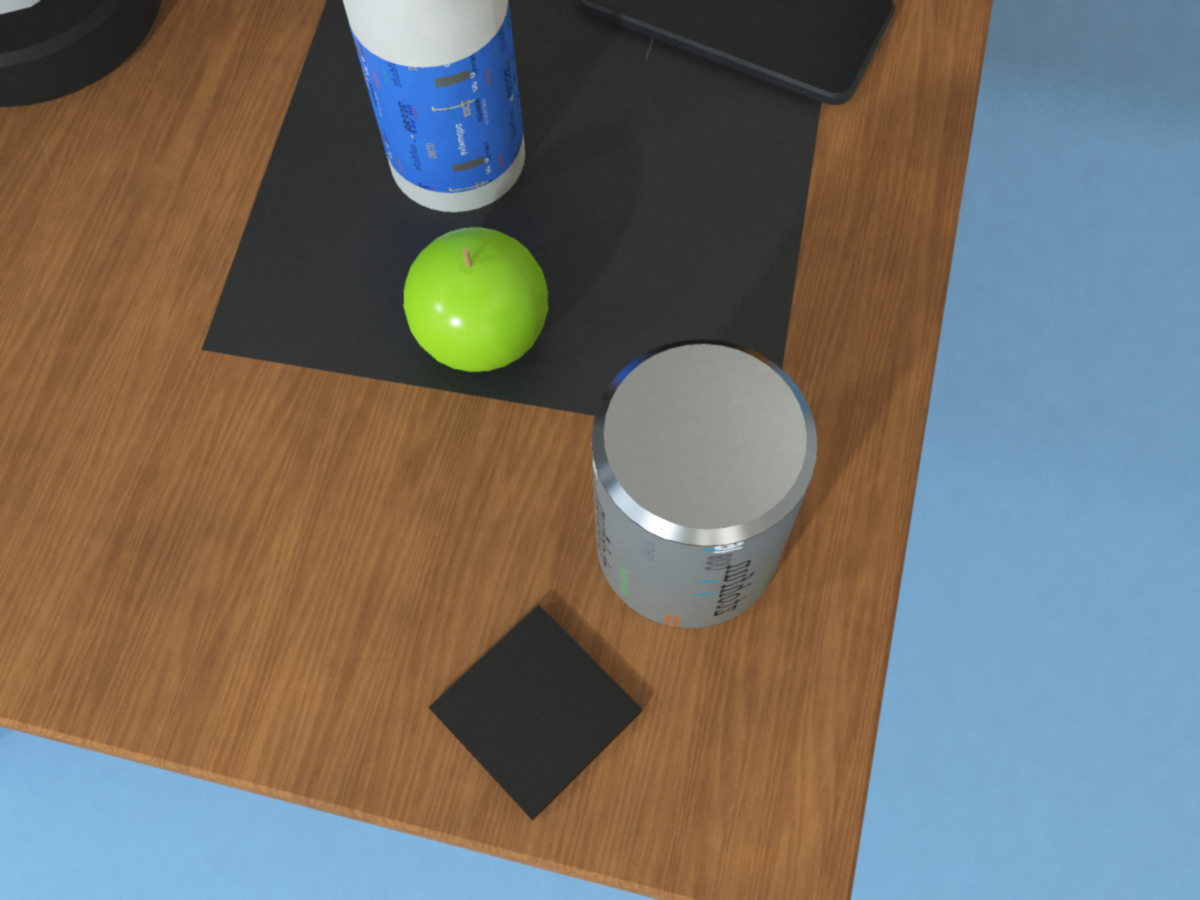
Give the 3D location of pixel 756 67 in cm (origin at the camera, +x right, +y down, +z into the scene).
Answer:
(7.5, -18.3, 58.3)

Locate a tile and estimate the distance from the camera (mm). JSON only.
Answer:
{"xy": [535, 711], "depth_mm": 466}

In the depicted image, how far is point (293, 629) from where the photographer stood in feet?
1.591

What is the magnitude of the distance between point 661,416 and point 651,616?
0.108 metres

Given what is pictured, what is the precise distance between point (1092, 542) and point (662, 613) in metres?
0.791

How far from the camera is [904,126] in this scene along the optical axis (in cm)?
57.7

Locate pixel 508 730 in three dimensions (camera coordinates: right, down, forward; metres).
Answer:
(-0.035, 0.107, 0.463)

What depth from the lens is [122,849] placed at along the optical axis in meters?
1.031

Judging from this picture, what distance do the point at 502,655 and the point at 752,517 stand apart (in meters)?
0.138

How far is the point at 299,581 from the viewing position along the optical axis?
49.3cm

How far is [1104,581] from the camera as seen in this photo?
1.112 meters

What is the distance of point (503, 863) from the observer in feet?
3.356

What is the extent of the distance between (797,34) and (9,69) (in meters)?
0.370

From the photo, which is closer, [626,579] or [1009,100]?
[626,579]

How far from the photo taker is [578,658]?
0.473m

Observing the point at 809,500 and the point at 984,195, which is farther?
the point at 984,195

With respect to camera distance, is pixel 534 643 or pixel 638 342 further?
pixel 638 342

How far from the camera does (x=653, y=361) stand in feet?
1.333
